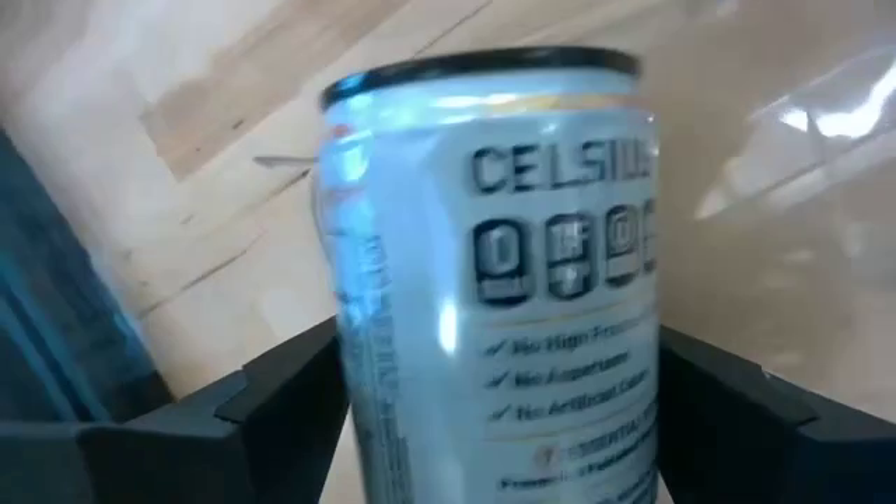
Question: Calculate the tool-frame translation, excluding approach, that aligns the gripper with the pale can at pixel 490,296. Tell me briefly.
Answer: About 0.5 cm left and 3.0 cm up.

